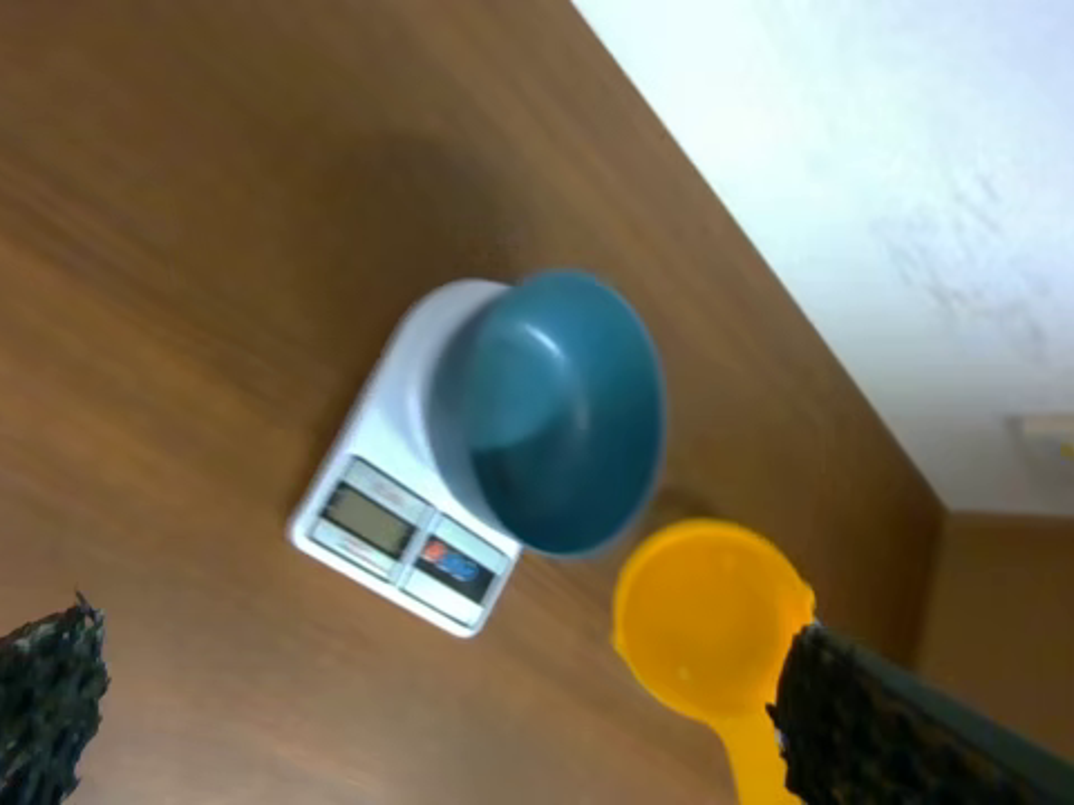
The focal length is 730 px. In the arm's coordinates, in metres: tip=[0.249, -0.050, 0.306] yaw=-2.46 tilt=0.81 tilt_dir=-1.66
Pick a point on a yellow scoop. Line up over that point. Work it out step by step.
Yellow scoop: pixel (712, 593)
Going straight down, the gripper lands at: (57, 517)
Gap right in the image ≈ 0.172 m
Gap up in the image ≈ -0.018 m
Image right, in the arm's axes = (cos(yaw), sin(yaw)) = (cos(-2.46), sin(-2.46)) = (-0.777, -0.630)
Image up, in the arm's axes = (-sin(yaw), cos(yaw)) = (0.630, -0.777)
Move = gap right × image right + gap up × image up = 0.172 × (-0.777, -0.630) + (-0.018) × (0.630, -0.777) = (-0.145, -0.094) m
Target = tip + move = (0.249, -0.050) + (-0.145, -0.094) = (0.104, -0.144) m
Length of the move = √((-0.145)² + (-0.094)²) = 0.173 m
Lined up to begin with (within 0.02 m)? 0.173 ≥ 0.02, so no
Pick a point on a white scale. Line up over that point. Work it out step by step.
White scale: pixel (379, 524)
Going straight down, the gripper lands at: (57, 517)
Gap right in the image ≈ 0.172 m
Gap up in the image ≈ -0.008 m
Image right, in the arm's axes = (cos(yaw), sin(yaw)) = (cos(-2.46), sin(-2.46)) = (-0.777, -0.630)
Image up, in the arm's axes = (-sin(yaw), cos(yaw)) = (0.630, -0.777)
Move = gap right × image right + gap up × image up = 0.172 × (-0.777, -0.630) + (-0.008) × (0.630, -0.777) = (-0.139, -0.102) m
Target = tip + move = (0.249, -0.050) + (-0.139, -0.102) = (0.110, -0.152) m
Length of the move = √((-0.139)² + (-0.102)²) = 0.172 m
Lined up to begin with (within 0.02 m)? 0.172 ≥ 0.02, so no
